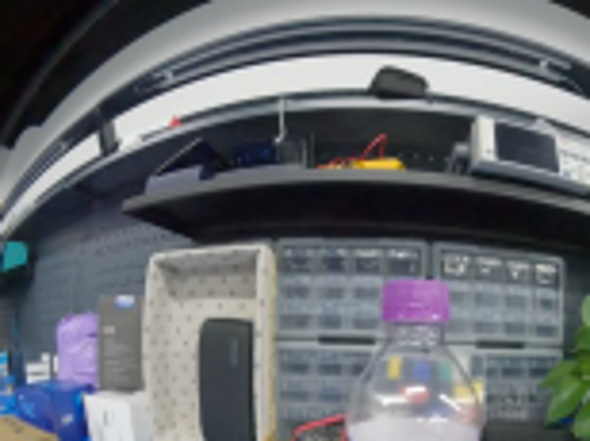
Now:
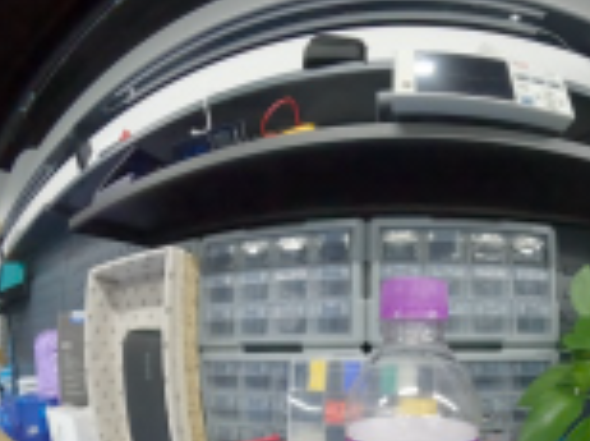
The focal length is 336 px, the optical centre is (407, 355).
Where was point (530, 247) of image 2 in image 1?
[547, 273]
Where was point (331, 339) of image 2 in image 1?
hidden
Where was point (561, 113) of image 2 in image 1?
[586, 183]
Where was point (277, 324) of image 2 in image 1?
[352, 320]
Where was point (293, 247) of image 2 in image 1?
[368, 258]
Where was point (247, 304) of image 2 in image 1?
[323, 302]
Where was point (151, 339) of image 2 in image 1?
[238, 328]
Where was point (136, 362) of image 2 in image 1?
[216, 349]
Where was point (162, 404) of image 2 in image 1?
[248, 387]
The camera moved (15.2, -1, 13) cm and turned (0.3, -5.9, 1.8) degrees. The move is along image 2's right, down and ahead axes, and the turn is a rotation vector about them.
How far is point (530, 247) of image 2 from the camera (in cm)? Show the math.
Match in image 1: (547, 273)
Lens distortion: too large to triangulate
Depth ≈ 45.4 cm
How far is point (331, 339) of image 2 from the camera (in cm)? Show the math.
Match in image 1: hidden, so can't triangulate
Depth ≈ 46.2 cm
